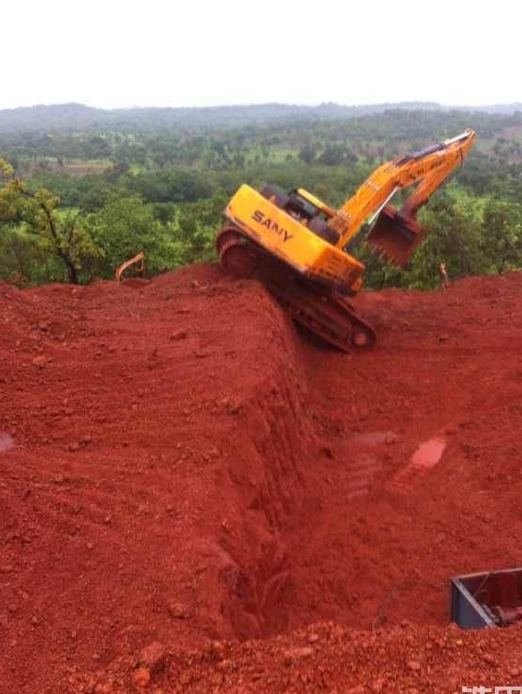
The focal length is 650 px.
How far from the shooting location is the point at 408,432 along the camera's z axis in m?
9.40

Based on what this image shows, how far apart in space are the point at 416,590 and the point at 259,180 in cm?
4969

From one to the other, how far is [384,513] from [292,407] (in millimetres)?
1770

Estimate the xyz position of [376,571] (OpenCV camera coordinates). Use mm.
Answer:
(1284, 2488, 7164)

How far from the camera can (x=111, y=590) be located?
16.2ft

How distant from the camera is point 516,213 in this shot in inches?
731

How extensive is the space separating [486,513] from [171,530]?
421 cm

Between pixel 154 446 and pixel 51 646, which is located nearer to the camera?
pixel 51 646

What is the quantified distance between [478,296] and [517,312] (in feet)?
3.91

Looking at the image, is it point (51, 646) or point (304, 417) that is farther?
point (304, 417)

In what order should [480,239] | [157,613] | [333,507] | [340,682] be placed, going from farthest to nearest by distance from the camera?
[480,239]
[333,507]
[157,613]
[340,682]

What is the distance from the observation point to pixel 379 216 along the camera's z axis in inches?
438

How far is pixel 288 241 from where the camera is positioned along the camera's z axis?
31.6 feet

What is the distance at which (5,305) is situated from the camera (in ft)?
29.5

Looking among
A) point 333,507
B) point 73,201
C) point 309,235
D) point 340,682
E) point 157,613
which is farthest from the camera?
point 73,201

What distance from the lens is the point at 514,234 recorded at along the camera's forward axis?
717 inches

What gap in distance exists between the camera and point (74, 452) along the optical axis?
6.49m

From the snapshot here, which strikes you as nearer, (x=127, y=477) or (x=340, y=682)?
(x=340, y=682)

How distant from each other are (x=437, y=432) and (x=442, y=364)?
188 centimetres

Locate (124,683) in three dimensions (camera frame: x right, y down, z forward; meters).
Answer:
(-0.86, 2.13, 4.13)

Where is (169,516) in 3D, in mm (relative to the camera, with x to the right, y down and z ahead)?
(-802, 1486, 5694)

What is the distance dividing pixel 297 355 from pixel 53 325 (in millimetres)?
3733

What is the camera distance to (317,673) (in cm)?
404
